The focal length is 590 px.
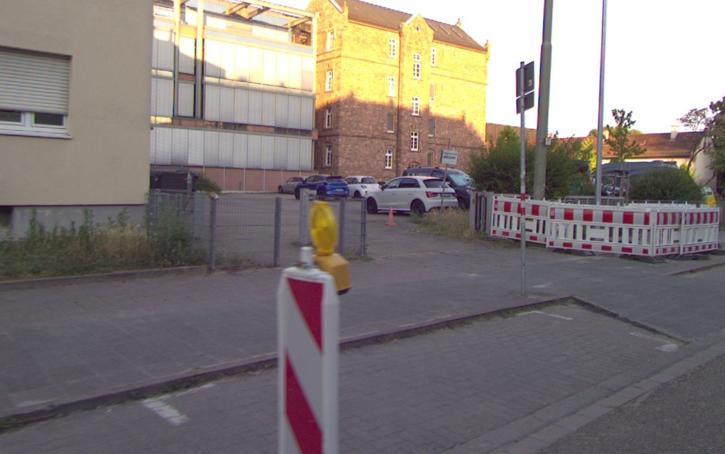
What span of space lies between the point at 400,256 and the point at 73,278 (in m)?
5.85

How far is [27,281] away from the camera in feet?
22.9

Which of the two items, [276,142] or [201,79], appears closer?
[201,79]

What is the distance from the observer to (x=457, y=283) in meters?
8.75

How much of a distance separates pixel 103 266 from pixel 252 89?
4634cm

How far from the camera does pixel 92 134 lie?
10153mm

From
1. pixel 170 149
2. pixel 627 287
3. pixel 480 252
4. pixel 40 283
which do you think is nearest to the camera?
pixel 40 283

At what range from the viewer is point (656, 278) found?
396 inches

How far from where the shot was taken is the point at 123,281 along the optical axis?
24.6 ft

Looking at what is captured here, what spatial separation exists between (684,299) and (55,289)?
828 cm

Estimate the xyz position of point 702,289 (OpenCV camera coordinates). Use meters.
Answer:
(5.08, 0.88, 9.28)

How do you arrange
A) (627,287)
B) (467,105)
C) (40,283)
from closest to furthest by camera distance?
(40,283), (627,287), (467,105)

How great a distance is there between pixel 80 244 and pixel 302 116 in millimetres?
47782

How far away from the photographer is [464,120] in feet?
230

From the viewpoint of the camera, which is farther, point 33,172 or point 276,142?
point 276,142

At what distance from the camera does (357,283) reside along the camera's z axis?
8347 mm

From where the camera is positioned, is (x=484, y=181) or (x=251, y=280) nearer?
(x=251, y=280)

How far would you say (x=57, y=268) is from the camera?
7513mm

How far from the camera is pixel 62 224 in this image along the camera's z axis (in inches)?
393

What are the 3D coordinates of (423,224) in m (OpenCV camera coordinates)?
(1.79, -0.10, 17.75)

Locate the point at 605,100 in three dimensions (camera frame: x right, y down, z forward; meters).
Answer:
(6.84, -3.45, 16.97)

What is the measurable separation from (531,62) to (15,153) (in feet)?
27.1

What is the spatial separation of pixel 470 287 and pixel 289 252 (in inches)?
156
